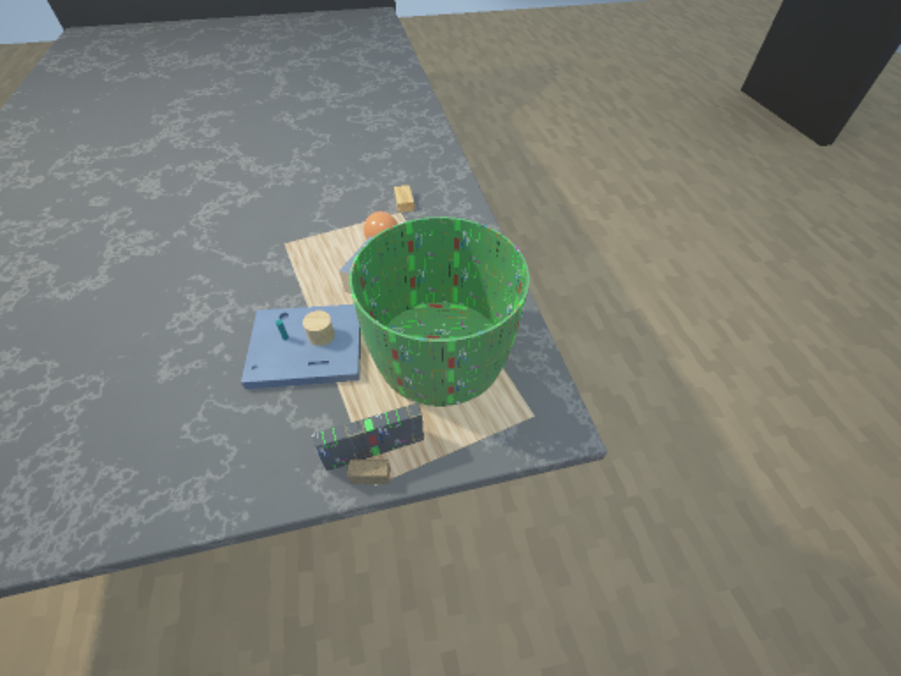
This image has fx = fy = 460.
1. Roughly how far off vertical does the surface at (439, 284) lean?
8 degrees
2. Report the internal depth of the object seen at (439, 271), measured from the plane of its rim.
0.165 meters
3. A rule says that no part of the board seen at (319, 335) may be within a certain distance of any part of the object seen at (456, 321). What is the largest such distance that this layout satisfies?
0.022 meters
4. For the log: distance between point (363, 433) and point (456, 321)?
0.275 meters
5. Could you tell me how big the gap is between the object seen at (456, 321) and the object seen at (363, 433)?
0.028 meters
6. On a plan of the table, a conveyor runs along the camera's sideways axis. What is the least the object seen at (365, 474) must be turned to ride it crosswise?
89 degrees
